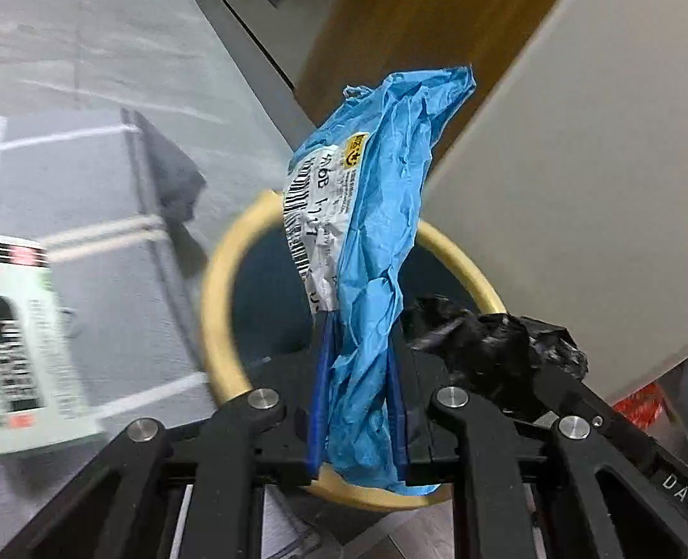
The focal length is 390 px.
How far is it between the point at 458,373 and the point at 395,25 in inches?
21.65

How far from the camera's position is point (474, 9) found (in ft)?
1.335

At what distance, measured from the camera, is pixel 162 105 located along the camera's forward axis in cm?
70.8

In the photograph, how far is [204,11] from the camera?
1.061 metres

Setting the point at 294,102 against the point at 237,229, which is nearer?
the point at 237,229

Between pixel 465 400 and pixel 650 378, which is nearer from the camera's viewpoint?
pixel 465 400

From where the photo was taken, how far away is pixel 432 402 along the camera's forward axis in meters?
0.075

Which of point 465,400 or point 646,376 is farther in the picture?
point 646,376

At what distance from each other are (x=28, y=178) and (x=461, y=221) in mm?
410

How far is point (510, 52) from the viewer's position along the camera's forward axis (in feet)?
1.288

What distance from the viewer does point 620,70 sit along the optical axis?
0.226 metres

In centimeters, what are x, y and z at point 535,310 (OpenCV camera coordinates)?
(18.4, 3.4, 34.7)

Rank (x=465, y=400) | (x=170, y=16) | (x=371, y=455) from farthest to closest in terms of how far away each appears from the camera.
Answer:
1. (x=170, y=16)
2. (x=371, y=455)
3. (x=465, y=400)

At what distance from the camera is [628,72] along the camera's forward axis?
0.222 meters

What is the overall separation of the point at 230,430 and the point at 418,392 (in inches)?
1.54

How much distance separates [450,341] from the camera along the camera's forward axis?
182 millimetres

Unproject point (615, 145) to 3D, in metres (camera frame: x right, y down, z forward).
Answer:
(0.224, -0.103, 0.251)

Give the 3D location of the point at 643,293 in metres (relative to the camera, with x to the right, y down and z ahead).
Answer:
(0.251, 0.020, 0.260)

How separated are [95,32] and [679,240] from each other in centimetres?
127.0

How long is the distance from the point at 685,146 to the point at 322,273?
299mm

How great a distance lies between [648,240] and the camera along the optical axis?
24.8 cm

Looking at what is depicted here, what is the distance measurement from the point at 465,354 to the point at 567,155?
22.4 centimetres

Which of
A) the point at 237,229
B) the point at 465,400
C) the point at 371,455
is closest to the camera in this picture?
the point at 465,400
